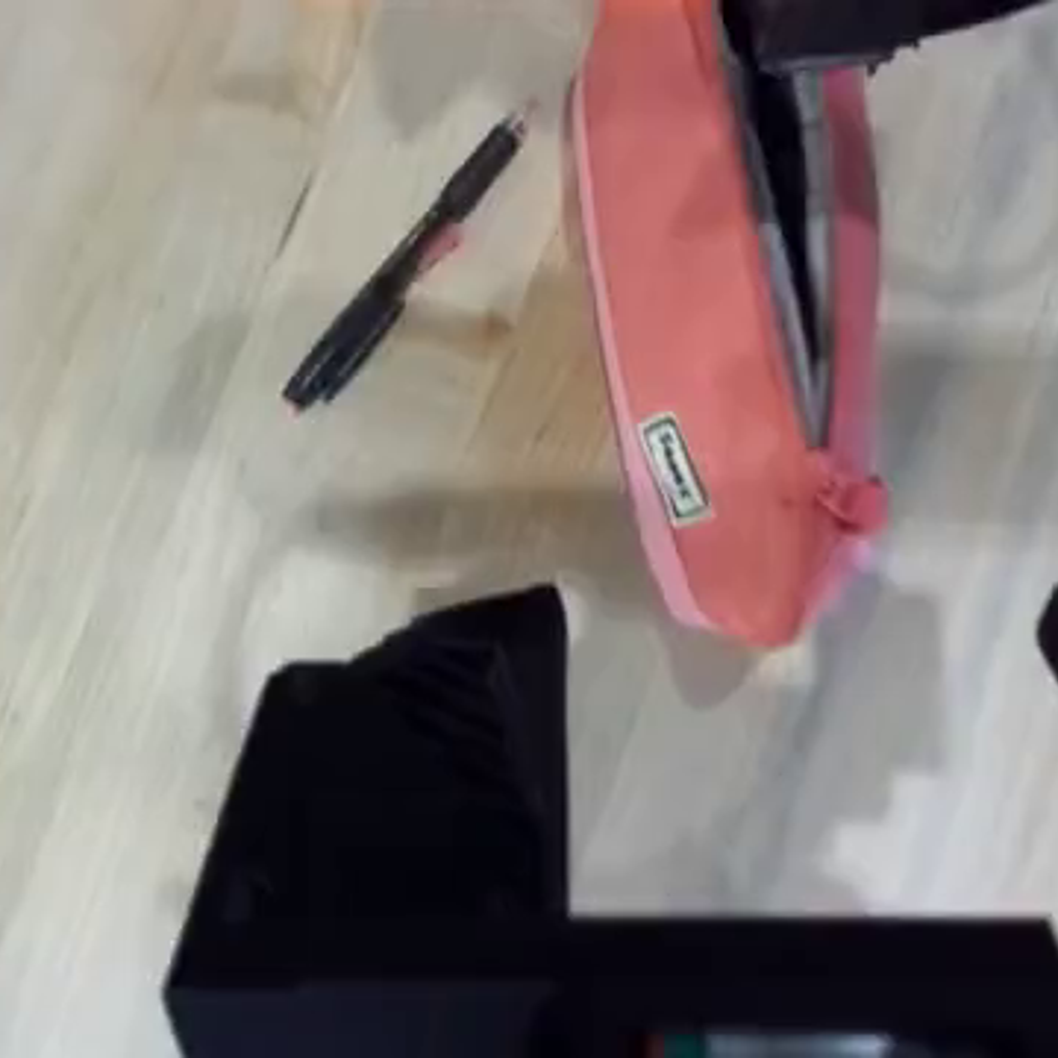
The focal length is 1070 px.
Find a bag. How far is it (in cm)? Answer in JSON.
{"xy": [674, 471], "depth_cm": 33.8}
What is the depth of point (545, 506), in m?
0.390
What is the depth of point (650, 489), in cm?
35.6
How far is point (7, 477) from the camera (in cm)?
38.7
